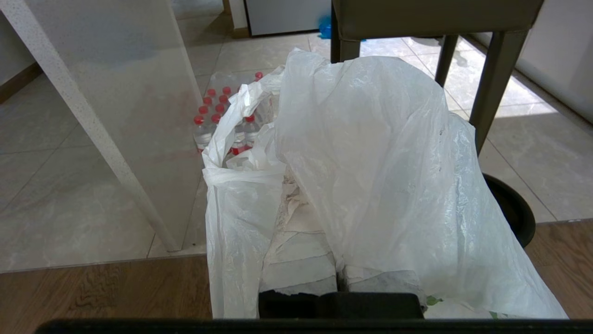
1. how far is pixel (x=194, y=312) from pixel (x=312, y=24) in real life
about 196.7 cm
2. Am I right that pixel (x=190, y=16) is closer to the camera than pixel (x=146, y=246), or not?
no
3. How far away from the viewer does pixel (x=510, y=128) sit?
about 121.3 cm
